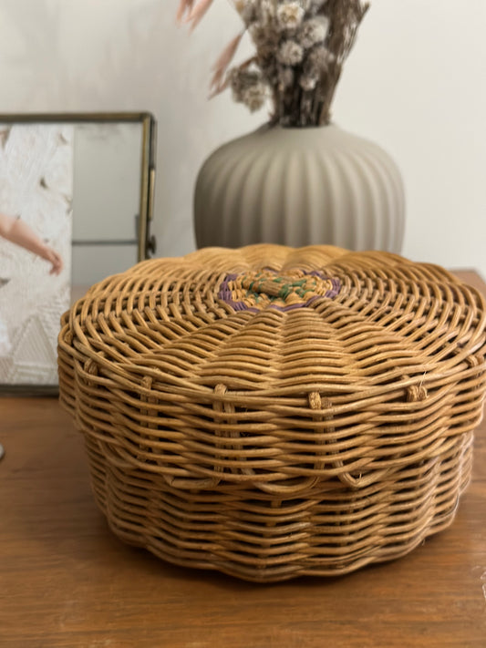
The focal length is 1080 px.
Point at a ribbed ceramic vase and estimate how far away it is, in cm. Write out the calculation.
Position in the image: (300, 190)
Opposite edges: (196, 189), (402, 194)
Apparent size = sqrt((402 - 196)^2 + (194 - 189)^2) = 206 px
Actual size ≈ 16.0 cm
Depth = focal length * actual size / apparent size = 1080 * 16.0 / 206 = 83.9 cm
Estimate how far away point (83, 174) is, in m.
0.838
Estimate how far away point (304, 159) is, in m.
0.833
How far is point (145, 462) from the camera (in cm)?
58.1
